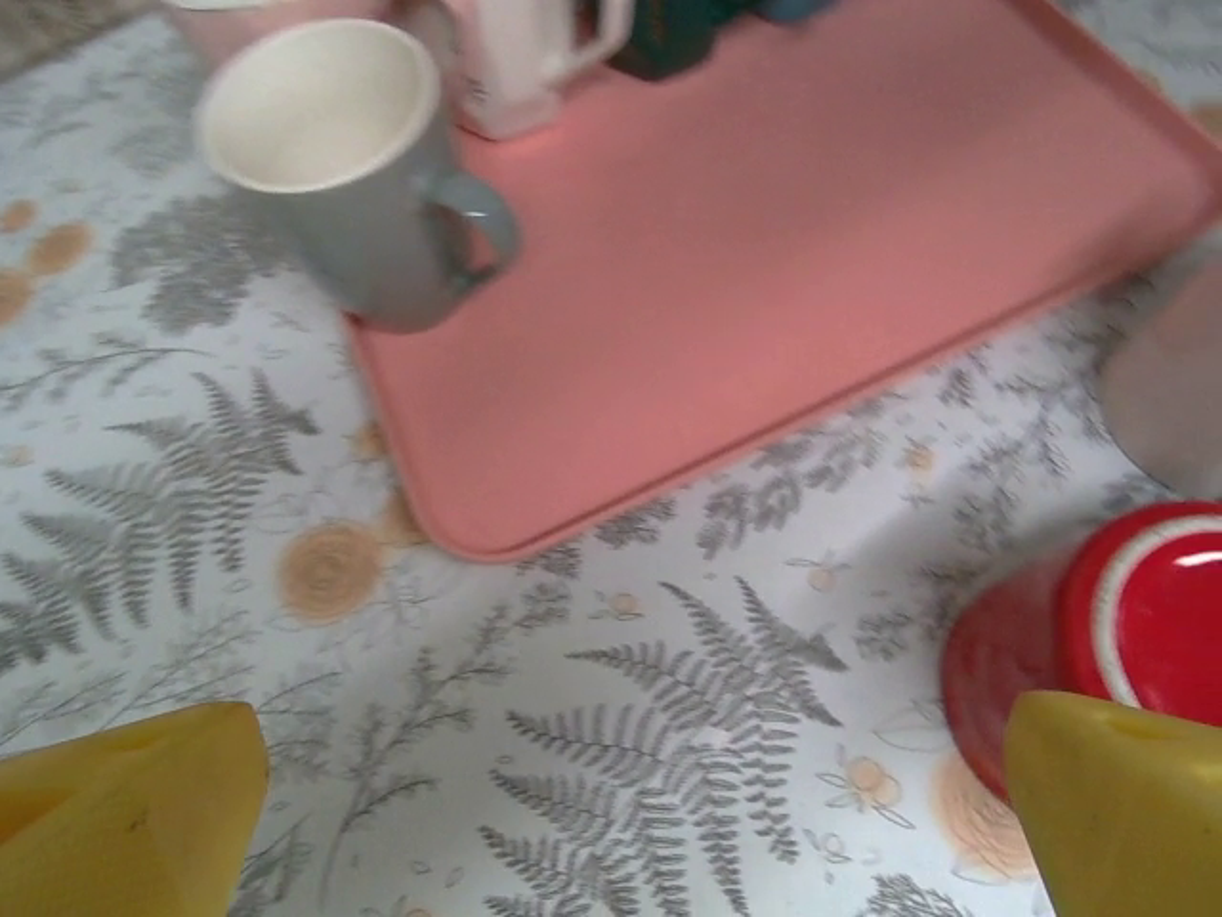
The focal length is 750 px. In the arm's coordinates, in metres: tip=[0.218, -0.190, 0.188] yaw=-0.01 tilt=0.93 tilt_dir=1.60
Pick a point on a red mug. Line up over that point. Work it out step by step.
Red mug: at (1129, 631)
Where the gripper would land: (661, 800)
Offset right in the picture ~ 0.115 m
Offset up in the picture ~ 0.031 m
Picture right, in the arm's axes = (cos(yaw), sin(yaw)) = (cos(-0.01), sin(-0.01)) = (1.000, -0.010)
Picture up, in the arm's axes = (-sin(yaw), cos(yaw)) = (0.010, 1.000)
Move = offset right * picture right + offset up * picture up = 0.115 * (1.000, -0.010) + 0.031 * (0.010, 1.000) = (0.115, 0.030) m
New position = tip + move = (0.218, -0.190) + (0.115, 0.030) = (0.333, -0.160) m
Length of the move = sqrt(0.115**2 + 0.030**2) = 0.119 m
Lined up already (within 0.02 m)? 0.119 >= 0.02, so no
